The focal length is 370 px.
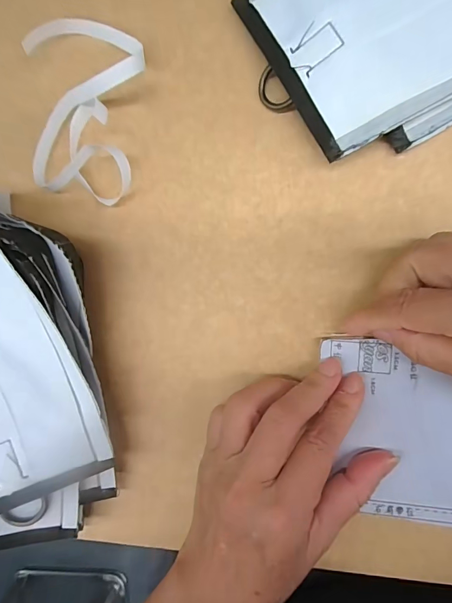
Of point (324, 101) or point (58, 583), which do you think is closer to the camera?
point (324, 101)

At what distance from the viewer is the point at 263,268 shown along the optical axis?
9.43 inches

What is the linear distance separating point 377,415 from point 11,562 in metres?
2.069

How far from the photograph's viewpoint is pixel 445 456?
217 mm

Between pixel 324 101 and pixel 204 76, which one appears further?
pixel 204 76

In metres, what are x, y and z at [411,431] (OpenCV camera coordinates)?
(0.111, 0.078, 0.220)

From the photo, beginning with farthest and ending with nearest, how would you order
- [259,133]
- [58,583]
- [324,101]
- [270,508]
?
[58,583]
[259,133]
[324,101]
[270,508]

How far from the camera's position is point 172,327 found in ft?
0.815

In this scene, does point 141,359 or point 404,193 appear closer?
point 404,193

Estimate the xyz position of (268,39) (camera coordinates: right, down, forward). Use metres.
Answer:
(0.025, -0.158, 0.222)

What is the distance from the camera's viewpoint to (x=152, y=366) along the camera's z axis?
25.1 centimetres

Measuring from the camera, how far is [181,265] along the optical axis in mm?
247

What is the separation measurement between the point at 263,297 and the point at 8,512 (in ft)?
0.662

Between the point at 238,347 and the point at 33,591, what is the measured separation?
1.306 m

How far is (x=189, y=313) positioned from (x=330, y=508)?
5.60 inches

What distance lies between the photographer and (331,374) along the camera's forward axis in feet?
0.706

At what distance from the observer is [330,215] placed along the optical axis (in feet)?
0.762

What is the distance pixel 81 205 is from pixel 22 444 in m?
0.156

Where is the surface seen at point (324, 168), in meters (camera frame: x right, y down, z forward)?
(0.062, -0.083, 0.231)

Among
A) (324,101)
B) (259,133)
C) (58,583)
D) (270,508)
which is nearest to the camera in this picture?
(270,508)

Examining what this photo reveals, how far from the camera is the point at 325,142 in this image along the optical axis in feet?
0.709

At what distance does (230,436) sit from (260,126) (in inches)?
7.53

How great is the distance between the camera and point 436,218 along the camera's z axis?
8.76 inches
